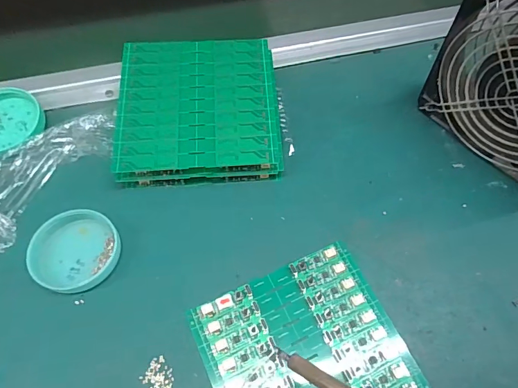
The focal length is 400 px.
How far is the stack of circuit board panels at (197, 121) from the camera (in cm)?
36.3
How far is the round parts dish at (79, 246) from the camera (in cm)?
30.6
